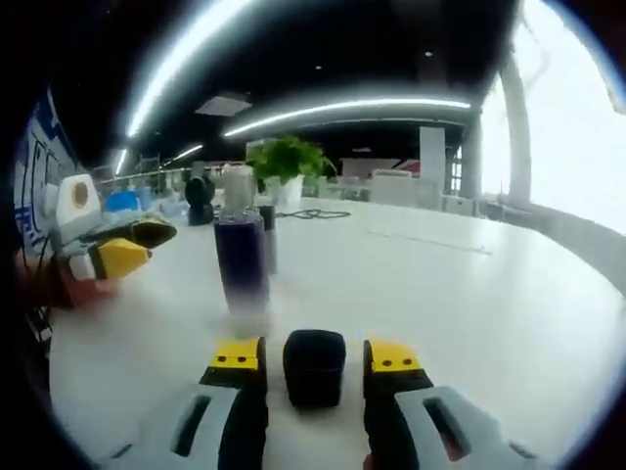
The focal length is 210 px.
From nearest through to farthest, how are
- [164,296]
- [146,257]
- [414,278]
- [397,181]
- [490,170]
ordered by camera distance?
1. [146,257]
2. [164,296]
3. [414,278]
4. [397,181]
5. [490,170]

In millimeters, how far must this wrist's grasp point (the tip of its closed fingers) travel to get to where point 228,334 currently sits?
89

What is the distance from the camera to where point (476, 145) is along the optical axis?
2.94 metres

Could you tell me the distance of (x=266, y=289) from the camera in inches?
5.49

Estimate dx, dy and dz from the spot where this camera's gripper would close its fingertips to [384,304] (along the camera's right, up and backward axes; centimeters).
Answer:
(4.9, -0.5, -6.4)

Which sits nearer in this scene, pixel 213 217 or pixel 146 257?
pixel 146 257

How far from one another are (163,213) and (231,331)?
733mm

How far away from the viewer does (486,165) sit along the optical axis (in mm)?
2514

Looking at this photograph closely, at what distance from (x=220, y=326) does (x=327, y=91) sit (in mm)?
4013

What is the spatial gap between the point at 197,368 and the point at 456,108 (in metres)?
4.74

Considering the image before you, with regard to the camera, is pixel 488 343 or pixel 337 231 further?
pixel 337 231

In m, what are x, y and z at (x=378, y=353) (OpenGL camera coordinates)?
(0.025, -0.052, -0.084)

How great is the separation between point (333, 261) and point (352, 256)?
0.04m

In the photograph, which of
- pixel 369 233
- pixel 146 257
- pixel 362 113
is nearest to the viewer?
pixel 146 257

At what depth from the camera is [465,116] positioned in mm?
3040

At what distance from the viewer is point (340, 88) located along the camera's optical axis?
2913 mm

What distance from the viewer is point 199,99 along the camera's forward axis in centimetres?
265.6

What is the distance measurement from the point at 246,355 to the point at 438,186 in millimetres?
1338

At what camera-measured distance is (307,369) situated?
8.1 cm

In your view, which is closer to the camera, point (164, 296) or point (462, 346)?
point (462, 346)

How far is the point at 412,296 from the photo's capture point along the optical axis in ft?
0.66

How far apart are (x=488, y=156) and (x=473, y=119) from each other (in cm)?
127.4

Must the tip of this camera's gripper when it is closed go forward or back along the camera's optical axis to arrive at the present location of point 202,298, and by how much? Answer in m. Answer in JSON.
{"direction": "forward", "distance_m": 0.059}

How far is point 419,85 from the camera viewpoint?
2.45 m

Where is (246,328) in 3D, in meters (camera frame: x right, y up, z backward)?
(-0.062, -0.071, -0.151)

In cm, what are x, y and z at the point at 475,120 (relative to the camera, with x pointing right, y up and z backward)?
(309.1, 244.9, -279.3)

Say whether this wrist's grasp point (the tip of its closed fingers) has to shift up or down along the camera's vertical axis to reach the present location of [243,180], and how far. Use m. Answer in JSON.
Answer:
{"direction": "up", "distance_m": 0.093}
